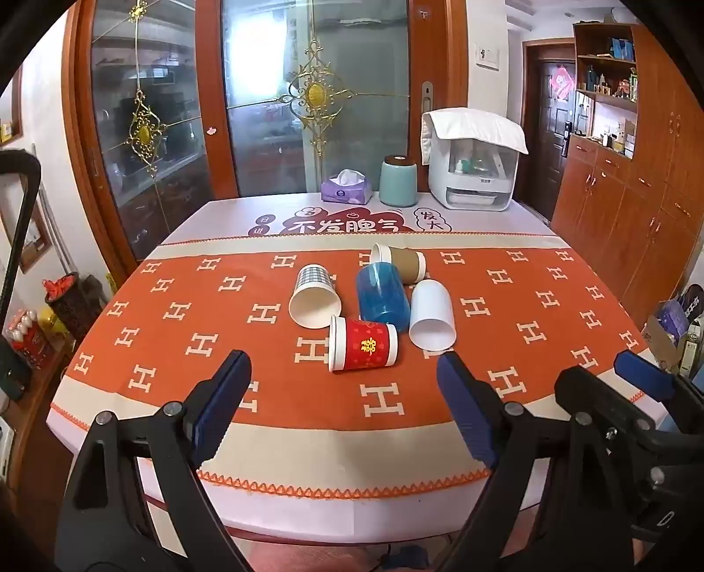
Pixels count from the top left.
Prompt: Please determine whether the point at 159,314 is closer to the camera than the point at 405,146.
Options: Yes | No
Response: Yes

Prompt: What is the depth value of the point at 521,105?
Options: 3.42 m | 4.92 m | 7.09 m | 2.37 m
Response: 2.37 m

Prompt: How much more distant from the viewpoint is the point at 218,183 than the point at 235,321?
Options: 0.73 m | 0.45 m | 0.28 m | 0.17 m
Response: 0.45 m

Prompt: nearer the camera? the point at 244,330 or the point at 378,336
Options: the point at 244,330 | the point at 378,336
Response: the point at 378,336

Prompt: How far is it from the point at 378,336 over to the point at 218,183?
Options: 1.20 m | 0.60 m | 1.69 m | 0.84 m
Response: 0.84 m

